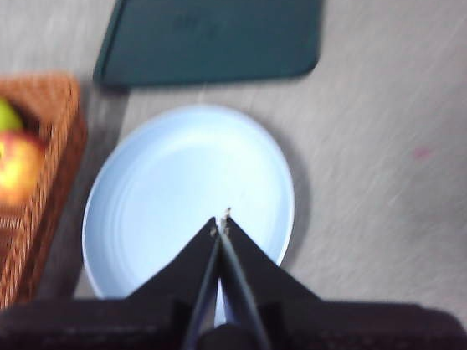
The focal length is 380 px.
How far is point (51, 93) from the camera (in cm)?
41.6
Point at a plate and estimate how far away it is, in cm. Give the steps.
Position in the image: (165, 172)
Opposite edges: (83, 216), (291, 173)
Size in pixels = √((291 − 83)² + (216 − 173)²) = 212 px
Real size ≈ 19.3 cm
Distance from the camera = focal length × real size / size in pixels = 380 × 19.3 / 212 = 34.6 cm
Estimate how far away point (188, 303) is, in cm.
7.4
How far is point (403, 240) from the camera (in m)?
0.28
